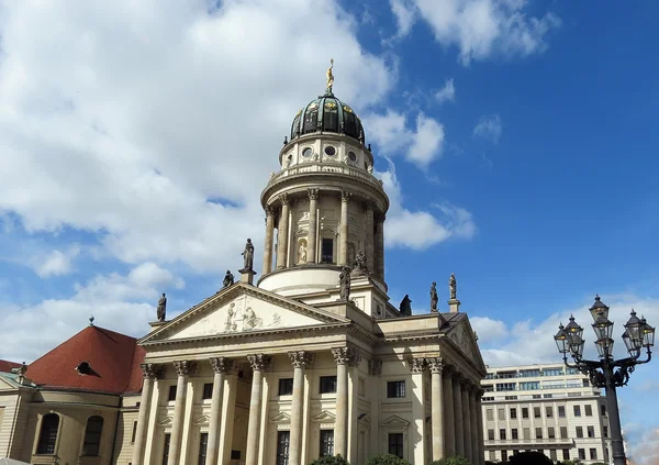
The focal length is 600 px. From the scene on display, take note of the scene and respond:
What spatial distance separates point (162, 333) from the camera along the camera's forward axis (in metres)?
47.3

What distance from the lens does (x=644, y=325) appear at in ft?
58.4

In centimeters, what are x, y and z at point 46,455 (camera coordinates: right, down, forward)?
(-2310, 1821, 4903)

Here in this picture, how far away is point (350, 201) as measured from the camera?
5775 cm

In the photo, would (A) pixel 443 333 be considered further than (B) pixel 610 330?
Yes

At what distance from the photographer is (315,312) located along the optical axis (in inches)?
1636

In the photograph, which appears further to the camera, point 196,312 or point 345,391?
point 196,312

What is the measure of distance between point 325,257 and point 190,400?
702 inches

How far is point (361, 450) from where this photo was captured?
4062 cm

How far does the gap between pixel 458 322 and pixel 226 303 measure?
1861 cm

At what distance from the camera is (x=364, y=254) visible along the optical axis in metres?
53.4

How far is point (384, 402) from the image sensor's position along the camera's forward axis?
43.2m

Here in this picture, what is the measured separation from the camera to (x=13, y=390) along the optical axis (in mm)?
50750

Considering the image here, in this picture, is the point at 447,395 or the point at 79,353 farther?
the point at 79,353

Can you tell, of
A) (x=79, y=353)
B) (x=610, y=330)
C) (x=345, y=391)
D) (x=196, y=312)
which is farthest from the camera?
(x=79, y=353)

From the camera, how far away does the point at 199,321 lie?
152 ft

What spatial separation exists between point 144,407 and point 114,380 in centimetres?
1049

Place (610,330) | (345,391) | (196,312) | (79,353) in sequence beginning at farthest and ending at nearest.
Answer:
(79,353) > (196,312) > (345,391) > (610,330)

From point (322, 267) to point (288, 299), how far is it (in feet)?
33.0

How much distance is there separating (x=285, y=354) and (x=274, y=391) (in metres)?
3.07

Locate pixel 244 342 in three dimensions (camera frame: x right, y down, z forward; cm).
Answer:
(-620, 800, 4372)

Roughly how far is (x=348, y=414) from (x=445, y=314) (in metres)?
17.1

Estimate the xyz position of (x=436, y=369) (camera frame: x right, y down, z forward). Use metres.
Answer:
(7.50, 9.61, 42.03)
